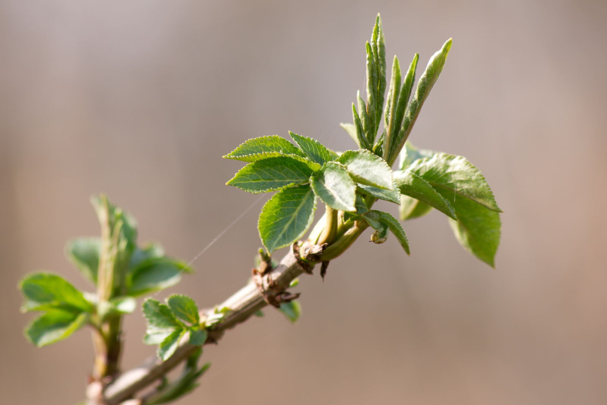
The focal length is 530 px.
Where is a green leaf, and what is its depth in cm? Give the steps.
Location: (420, 96)
Opposite edges: (389, 161), (450, 38)
Apparent size = √((450 - 389)² + (161 - 38)²) = 137 px
Real size ≈ 4.6 cm
Depth = focal length × real size / apparent size = 530 × 4.6 / 137 = 17.8 cm
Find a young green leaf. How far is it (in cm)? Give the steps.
Location: (379, 72)
Opposite edges: (372, 144), (378, 14)
Apparent size = √((378 - 372)² + (144 - 14)²) = 130 px
Real size ≈ 4.5 cm
Depth = focal length × real size / apparent size = 530 × 4.5 / 130 = 18.3 cm
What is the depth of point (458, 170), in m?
0.198
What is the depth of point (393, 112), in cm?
18.4
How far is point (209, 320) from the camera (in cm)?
21.5
